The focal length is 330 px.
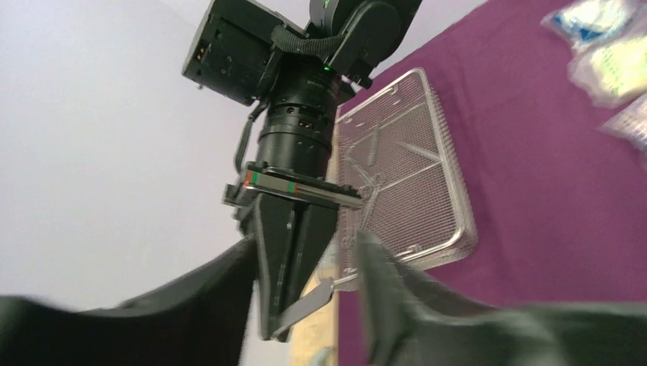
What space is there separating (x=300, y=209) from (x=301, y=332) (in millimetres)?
459

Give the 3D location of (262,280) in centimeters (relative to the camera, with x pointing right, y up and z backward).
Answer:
(-3.7, -5.3, -18.4)

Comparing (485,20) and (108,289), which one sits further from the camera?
(485,20)

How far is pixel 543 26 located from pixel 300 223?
546 millimetres

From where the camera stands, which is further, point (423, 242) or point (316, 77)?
point (423, 242)

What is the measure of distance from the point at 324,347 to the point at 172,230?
1.045 feet

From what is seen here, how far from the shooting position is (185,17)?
0.74 m

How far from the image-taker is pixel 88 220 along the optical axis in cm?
46.9

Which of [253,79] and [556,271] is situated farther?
[556,271]

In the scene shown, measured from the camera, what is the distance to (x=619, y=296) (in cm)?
31.4

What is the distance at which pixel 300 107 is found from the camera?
234 mm

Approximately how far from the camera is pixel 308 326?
58.4 centimetres

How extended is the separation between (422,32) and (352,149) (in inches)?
11.93

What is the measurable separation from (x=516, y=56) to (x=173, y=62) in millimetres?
650

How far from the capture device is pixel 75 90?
520 millimetres

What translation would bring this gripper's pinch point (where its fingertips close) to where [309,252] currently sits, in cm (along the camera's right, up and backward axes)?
(-0.3, -1.5, -4.6)

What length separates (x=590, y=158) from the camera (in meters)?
0.38

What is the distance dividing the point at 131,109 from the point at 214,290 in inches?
24.02

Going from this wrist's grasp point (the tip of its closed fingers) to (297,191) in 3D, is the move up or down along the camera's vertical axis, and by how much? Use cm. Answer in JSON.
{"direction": "up", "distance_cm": 2.1}

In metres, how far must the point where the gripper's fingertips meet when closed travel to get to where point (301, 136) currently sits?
0.10

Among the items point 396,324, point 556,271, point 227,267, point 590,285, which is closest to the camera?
point 396,324

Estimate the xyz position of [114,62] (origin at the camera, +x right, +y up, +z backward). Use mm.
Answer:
(-386, 222, -585)

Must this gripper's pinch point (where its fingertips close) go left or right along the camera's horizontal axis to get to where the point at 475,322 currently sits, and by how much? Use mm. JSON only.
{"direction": "right", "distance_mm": 27}

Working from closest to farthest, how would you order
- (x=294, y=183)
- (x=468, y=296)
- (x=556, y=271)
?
(x=294, y=183) < (x=556, y=271) < (x=468, y=296)

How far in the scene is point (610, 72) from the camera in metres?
0.40

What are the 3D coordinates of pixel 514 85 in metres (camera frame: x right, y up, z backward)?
(0.287, 0.156, -0.501)

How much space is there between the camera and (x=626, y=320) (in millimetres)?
33
